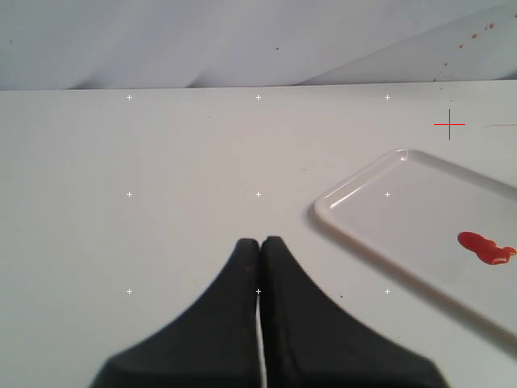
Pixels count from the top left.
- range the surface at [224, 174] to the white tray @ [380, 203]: 7.2 inches
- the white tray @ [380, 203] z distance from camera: 16.8 inches
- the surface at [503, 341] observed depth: 11.4 inches
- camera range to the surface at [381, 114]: 23.9 inches
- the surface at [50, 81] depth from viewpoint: 27.6 inches
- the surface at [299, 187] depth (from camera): 17.9 inches
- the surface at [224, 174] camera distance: 19.0 inches
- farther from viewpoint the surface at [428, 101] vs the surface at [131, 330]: The surface at [428, 101]
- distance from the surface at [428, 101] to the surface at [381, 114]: 3.8 inches
